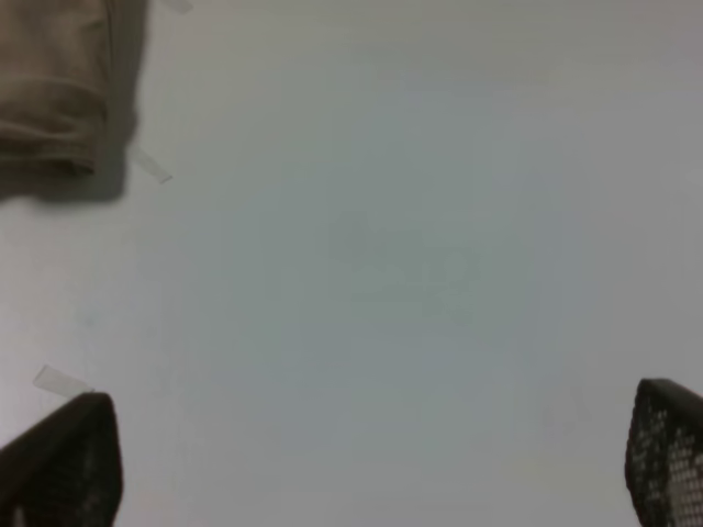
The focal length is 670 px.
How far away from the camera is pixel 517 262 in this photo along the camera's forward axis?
0.402 metres

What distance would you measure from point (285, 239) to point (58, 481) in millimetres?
302

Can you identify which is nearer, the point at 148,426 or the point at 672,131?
the point at 148,426

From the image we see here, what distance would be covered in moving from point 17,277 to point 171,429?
0.121 m

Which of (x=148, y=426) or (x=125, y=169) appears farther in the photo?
(x=125, y=169)

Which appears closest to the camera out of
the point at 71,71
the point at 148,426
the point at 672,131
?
the point at 148,426

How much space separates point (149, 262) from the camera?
376 millimetres

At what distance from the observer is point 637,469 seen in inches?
4.49

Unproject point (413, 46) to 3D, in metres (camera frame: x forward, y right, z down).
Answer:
(0.478, 0.042, -0.154)

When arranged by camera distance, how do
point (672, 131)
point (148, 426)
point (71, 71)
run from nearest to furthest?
1. point (148, 426)
2. point (71, 71)
3. point (672, 131)

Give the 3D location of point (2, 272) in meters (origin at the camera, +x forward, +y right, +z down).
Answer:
(0.363, -0.189, 0.005)

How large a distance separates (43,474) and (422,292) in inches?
12.06

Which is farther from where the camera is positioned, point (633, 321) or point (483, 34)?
point (483, 34)

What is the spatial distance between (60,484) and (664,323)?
1.227ft

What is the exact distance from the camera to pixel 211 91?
17.24 inches

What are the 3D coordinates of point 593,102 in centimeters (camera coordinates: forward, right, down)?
(47.1, 16.7, -11.3)

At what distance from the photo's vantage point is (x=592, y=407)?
36.6 centimetres

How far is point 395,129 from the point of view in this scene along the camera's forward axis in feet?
1.446

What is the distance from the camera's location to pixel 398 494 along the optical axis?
1.092 feet

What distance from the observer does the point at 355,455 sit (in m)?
0.339

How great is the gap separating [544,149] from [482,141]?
0.136 feet

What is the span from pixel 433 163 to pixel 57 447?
360mm

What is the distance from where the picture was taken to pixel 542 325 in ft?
1.262
